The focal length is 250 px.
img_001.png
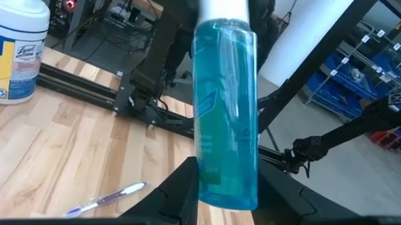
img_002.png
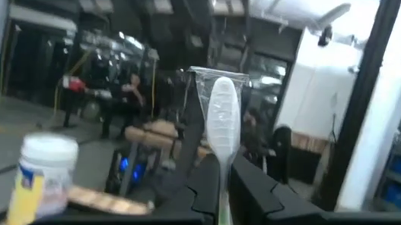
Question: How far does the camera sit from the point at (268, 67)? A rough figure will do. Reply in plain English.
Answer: Around 4727 mm.

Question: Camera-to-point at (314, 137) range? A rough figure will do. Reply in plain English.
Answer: 4540 mm or so.

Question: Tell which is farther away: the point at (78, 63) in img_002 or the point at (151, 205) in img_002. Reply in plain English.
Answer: the point at (78, 63) in img_002

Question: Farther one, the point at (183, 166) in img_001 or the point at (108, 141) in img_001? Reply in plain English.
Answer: the point at (108, 141) in img_001

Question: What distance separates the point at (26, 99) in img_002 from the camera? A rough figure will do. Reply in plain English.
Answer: The point at (26, 99) in img_002 sits about 4493 mm away.

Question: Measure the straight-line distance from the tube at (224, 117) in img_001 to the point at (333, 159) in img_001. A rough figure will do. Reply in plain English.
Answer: Close to 3983 mm.

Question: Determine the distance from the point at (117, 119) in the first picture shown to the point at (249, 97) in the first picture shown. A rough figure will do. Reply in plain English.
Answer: Just about 615 mm.

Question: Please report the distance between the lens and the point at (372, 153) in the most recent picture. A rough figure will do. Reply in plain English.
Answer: The camera is 3959 mm from the point at (372, 153) in the most recent picture.

